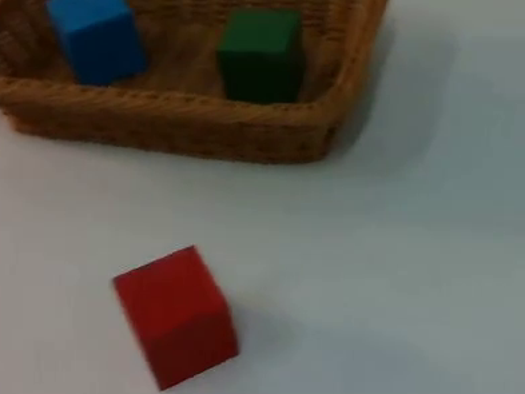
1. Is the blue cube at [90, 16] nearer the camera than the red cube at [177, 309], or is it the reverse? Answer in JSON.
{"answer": "red cube"}
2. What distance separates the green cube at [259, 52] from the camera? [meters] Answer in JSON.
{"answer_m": 0.555}
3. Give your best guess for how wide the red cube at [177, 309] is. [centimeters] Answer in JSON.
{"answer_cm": 4.7}
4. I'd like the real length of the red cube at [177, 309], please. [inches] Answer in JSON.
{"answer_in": 2.6}
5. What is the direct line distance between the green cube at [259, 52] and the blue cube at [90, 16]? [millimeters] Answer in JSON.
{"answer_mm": 133}
